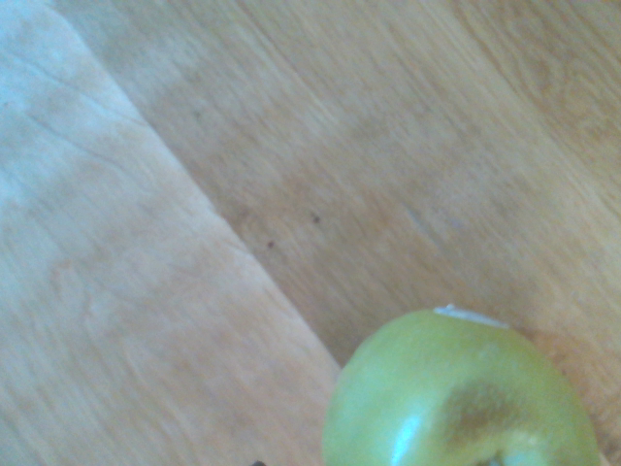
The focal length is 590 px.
Question: Say the depth of the point at (390, 166).
Answer: Roughly 19.4 centimeters.

Question: What's the z-distance of the point at (483, 117) from the camera?
Answer: Around 19.3 centimeters.

Question: The point at (338, 328) is how far from the camera?
Answer: Maybe 19.6 centimeters.

Question: So how far away from us is the point at (208, 79) in this picture?
Answer: I'd estimate 19.7 centimeters.

Question: Based on this photo, what's the distance between the point at (208, 79) and the point at (338, 328)?
Answer: The distance is about 9.4 centimeters.

